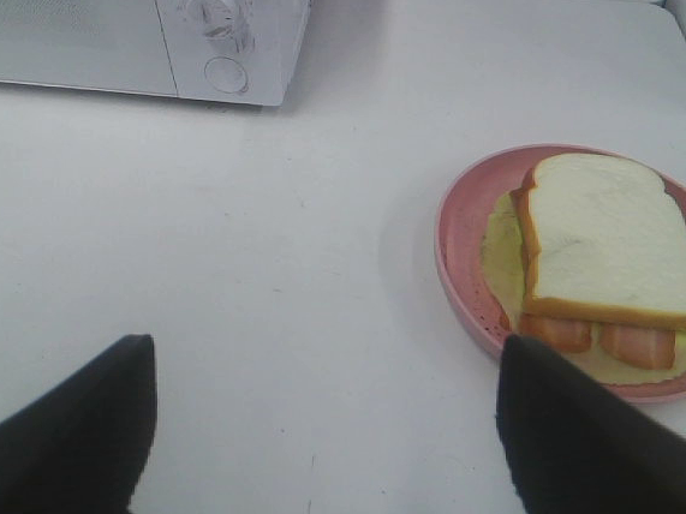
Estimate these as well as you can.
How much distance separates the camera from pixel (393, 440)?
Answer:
approx. 14 inches
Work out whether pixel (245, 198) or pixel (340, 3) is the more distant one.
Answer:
pixel (340, 3)
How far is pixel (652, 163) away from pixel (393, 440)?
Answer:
approx. 13 inches
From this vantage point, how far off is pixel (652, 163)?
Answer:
approx. 20 inches
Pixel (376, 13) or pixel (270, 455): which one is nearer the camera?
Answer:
pixel (270, 455)
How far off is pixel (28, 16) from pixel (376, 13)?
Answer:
approx. 13 inches
